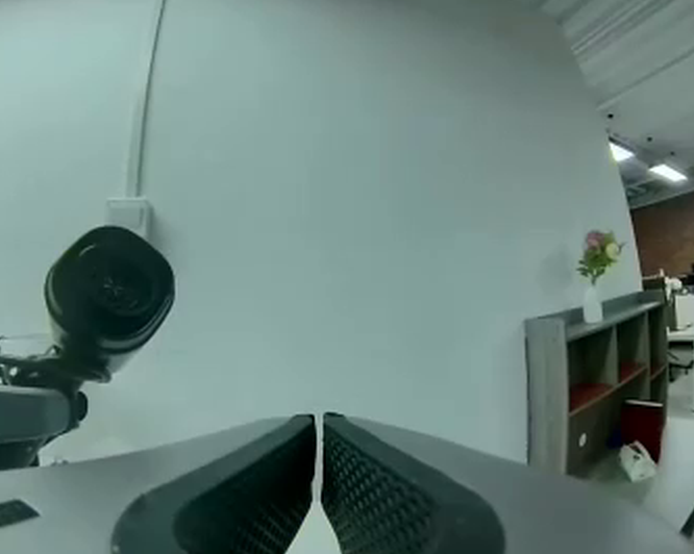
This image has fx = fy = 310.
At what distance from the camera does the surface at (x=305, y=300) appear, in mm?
660 millimeters

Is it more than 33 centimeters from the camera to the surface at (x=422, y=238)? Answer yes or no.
yes

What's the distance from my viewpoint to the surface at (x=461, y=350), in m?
0.789 meters

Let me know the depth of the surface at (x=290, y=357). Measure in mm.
637 millimeters

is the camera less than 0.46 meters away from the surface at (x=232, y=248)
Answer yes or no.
no

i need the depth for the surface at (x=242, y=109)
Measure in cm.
65.2 centimeters

